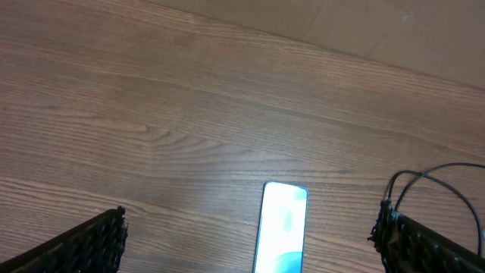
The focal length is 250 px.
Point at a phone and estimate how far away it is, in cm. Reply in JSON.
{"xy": [278, 258], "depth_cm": 38.4}
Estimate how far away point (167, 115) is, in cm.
43.3
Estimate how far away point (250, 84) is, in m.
0.475
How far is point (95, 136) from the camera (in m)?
0.403
